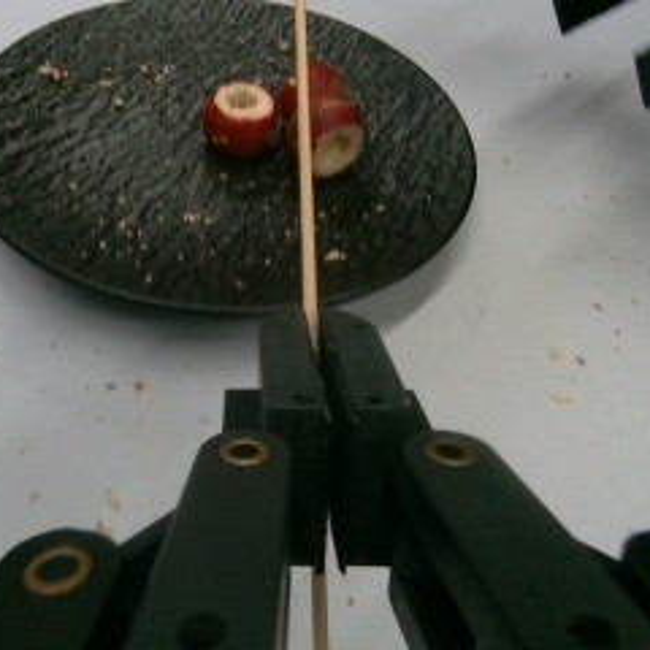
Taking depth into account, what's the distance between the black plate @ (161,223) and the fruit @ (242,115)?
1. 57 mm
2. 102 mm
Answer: 1
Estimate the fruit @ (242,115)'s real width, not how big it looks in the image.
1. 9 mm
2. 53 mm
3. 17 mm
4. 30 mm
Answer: 4
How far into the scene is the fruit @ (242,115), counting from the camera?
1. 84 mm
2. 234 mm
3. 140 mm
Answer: 2
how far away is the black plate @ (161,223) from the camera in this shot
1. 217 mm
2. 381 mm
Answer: 1
